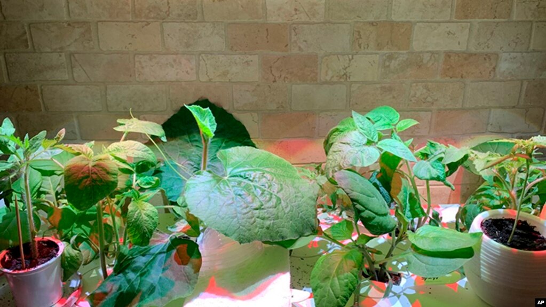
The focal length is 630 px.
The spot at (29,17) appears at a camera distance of 1194 millimetres.
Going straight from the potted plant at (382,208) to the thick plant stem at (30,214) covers 532 millimetres.
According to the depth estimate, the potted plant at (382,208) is 940 millimetres from the camera.
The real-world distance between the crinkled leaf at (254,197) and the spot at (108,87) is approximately 492 millimetres.
